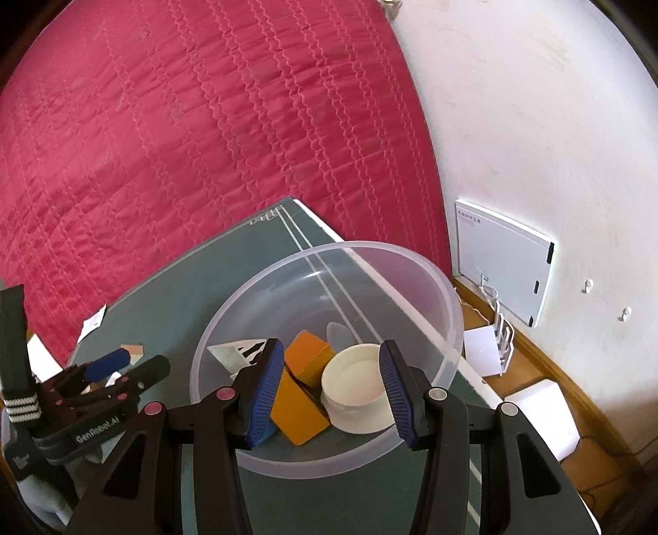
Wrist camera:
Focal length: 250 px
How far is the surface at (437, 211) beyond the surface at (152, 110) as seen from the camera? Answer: Roughly 41.9 centimetres
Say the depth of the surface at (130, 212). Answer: Roughly 51.1 centimetres
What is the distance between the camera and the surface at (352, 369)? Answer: Roughly 15.9 centimetres
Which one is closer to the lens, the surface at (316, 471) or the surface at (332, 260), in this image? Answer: The surface at (316, 471)
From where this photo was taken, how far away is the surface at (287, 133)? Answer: Roughly 57.2 centimetres
